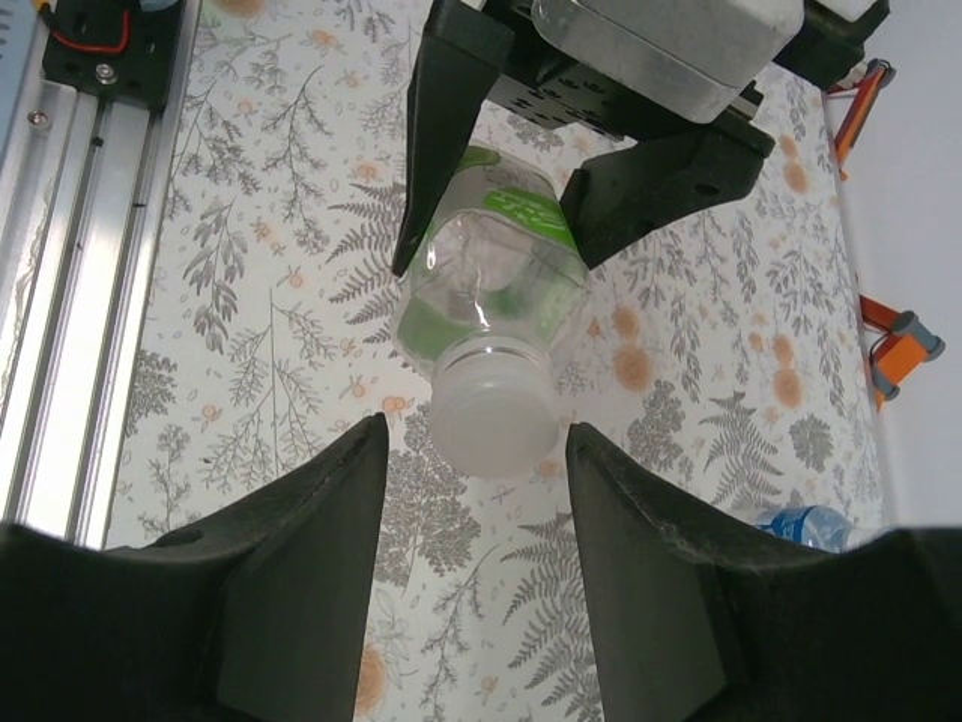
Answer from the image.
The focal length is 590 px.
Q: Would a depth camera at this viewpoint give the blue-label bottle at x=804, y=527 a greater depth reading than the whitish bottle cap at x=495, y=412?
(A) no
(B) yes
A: B
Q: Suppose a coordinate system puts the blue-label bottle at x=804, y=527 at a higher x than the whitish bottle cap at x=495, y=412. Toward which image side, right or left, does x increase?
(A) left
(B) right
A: B
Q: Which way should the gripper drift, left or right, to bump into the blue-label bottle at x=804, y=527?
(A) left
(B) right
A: B
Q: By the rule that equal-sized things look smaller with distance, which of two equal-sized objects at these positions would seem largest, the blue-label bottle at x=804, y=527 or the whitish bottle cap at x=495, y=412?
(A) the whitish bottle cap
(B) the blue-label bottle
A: A
